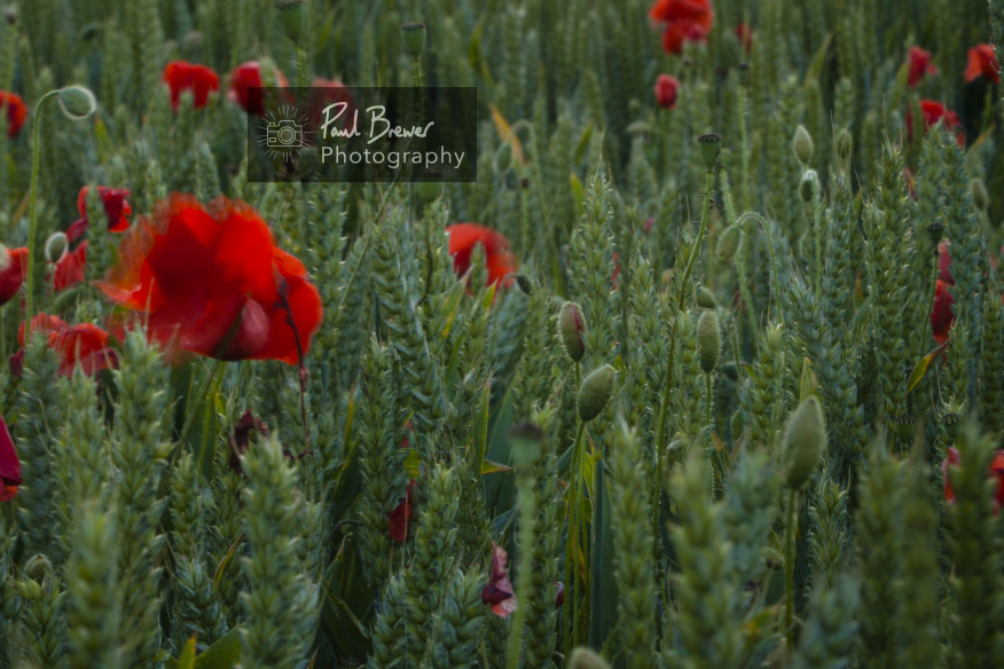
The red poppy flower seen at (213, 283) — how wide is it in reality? 6.4 centimeters
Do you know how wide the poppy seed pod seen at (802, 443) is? 1.0 centimeters
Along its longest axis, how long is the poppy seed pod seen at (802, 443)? 2.2 centimeters
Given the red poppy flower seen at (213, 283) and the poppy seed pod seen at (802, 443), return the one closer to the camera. The poppy seed pod
